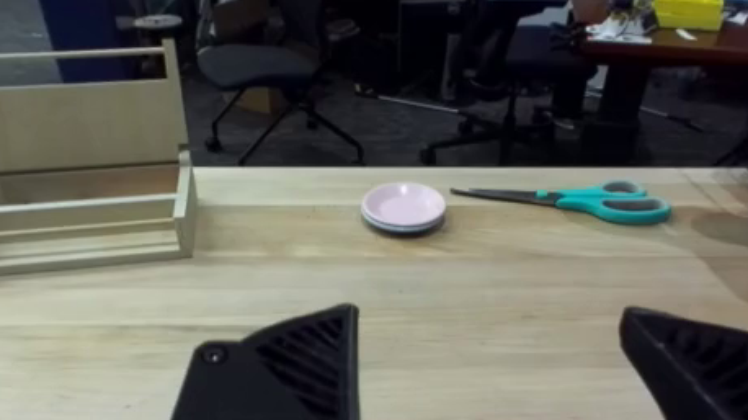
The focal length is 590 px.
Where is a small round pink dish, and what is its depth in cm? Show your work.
Location: (405, 203)
Edge pixels: (361, 205), (445, 205)
Size in the image = 445 - 361 = 84 px
True size ≈ 8.0 cm
Distance from the camera = focal length × true size / size in the image = 590 × 8.0 / 84 = 56.2 cm
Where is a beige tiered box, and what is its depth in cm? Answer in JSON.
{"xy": [87, 201], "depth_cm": 52.0}
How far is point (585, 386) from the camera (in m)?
0.399
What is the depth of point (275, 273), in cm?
50.4
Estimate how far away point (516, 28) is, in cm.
231.1
